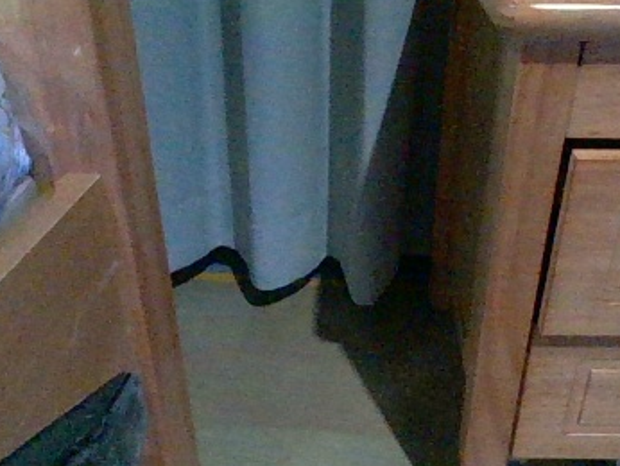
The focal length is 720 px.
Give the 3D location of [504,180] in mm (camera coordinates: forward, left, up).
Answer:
(439, -121, 33)

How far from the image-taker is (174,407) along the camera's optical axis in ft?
1.762

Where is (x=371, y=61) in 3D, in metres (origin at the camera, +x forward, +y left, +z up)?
(0.770, -0.067, 0.183)

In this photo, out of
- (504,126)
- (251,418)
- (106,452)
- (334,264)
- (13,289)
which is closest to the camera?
(106,452)

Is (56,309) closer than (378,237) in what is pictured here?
Yes

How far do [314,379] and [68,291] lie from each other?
490 mm

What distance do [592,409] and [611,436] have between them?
0.039 metres

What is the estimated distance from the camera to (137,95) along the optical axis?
468mm

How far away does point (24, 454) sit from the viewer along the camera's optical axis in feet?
0.275

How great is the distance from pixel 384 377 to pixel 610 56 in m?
0.530

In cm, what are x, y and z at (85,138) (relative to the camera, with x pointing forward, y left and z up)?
(41.6, 12.7, 5.3)

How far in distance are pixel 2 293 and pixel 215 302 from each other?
0.655m

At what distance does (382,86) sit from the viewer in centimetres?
78.2

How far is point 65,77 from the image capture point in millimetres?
395

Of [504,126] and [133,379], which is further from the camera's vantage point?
[504,126]

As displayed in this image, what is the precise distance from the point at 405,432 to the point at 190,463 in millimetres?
267

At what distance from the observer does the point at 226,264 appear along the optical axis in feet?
3.484

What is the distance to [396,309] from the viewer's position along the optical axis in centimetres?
95.4

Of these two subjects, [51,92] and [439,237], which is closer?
[51,92]

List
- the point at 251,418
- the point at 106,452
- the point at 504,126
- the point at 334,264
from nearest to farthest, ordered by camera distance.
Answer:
the point at 106,452 < the point at 504,126 < the point at 251,418 < the point at 334,264

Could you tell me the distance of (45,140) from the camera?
1.366ft

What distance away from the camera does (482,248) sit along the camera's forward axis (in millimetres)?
497

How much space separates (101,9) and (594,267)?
0.339m
